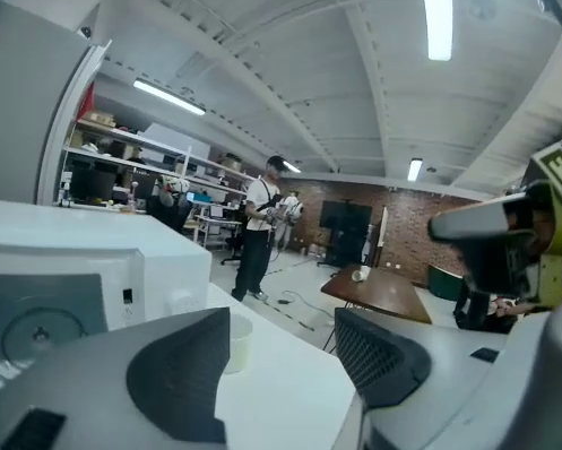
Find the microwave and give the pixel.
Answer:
(42,285)

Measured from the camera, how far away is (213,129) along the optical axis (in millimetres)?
3454

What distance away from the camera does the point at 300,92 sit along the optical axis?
83.10 inches

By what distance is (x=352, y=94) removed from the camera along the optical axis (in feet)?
6.16

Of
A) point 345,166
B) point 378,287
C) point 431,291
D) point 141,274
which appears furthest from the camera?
point 345,166

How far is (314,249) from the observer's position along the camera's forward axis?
4940 mm

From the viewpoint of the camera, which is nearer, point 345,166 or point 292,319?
point 292,319

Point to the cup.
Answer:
(238,343)

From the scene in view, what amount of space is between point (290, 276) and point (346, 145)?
3.02 metres

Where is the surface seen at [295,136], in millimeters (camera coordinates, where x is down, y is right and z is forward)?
(-2005, 319, 3589)

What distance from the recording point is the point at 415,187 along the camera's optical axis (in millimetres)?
3680

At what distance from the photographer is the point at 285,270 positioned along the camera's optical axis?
10.888 feet

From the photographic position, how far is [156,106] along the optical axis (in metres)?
2.41

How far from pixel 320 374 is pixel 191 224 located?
2.30 meters

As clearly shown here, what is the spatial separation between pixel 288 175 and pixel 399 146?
372.3 cm

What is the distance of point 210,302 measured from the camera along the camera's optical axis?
20.18 inches

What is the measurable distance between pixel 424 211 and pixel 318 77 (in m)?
3.98

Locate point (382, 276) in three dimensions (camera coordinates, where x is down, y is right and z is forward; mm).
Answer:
(458, 894, 1337)

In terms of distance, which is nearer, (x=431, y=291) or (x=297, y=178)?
(x=431, y=291)
